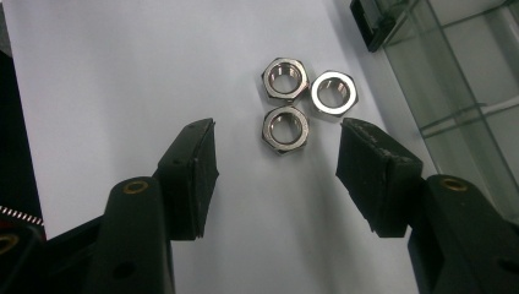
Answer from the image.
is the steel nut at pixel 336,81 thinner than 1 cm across No
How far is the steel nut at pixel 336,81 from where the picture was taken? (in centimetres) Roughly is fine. Estimated at 13 cm.
